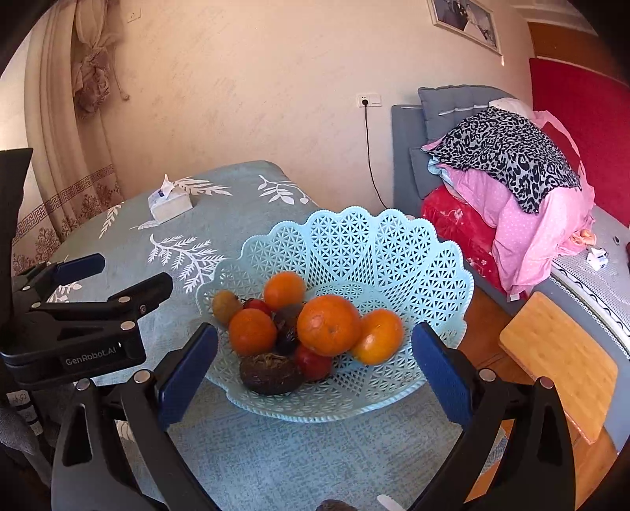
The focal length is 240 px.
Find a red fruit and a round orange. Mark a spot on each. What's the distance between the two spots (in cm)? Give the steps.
Red fruit: pixel (315, 366), depth ≈ 14.9 cm
Round orange: pixel (329, 322), depth ≈ 13.5 cm
Offset in the image plane ≈ 3.6 cm
Depth offset = 14.9 - 13.5 = 1.4 cm
Total distance = sqrt(offset in the image plane^2 + depth offset^2) = sqrt(3.6^2 + 1.4^2) = 3.9 cm
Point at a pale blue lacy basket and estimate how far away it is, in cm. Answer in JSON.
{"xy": [390, 261], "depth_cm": 22.9}
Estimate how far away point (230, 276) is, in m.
0.23
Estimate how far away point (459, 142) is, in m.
1.11
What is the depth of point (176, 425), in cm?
13.4
